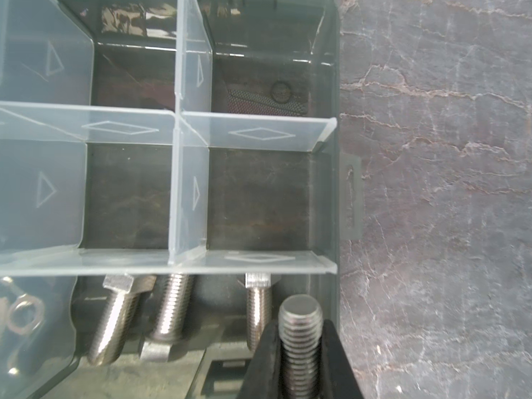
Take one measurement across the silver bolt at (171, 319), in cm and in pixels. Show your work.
True size ≈ 1.5 cm
Edges: (158, 315), (183, 324)
Apparent size = √((183 - 158)² + (324 - 315)²) = 27 px
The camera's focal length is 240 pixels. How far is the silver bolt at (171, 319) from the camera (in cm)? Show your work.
Distance from the camera = focal length · true size / apparent size = 240 · 1.5 / 27 = 13.3 cm
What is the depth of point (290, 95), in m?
0.169
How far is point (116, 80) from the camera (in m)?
0.154
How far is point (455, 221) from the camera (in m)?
0.182
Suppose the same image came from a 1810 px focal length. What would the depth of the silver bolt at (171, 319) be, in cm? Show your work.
Distance from the camera = focal length · true size / apparent size = 1810 · 1.5 / 27 = 100.6 cm
